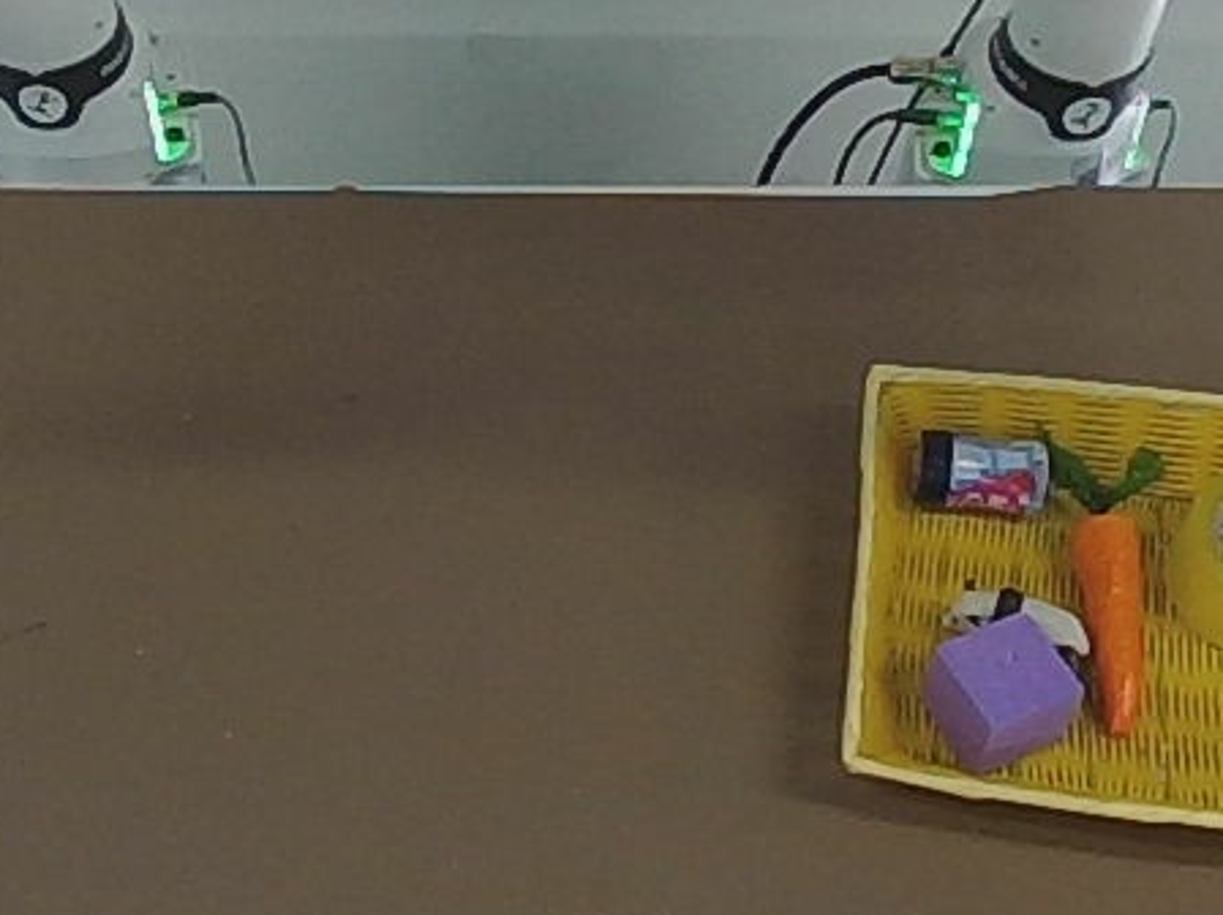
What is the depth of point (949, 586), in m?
1.03
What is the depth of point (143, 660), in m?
1.01
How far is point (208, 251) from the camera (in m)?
1.21
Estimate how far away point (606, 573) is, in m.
1.05
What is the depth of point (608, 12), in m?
1.89
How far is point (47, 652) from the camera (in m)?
1.01
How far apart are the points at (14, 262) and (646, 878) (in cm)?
64.2
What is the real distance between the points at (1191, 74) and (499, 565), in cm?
133.3
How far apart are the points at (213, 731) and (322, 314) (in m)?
0.33
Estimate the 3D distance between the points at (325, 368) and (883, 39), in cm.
105.5
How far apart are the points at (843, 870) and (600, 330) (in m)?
0.42
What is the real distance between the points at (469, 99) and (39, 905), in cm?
129.3
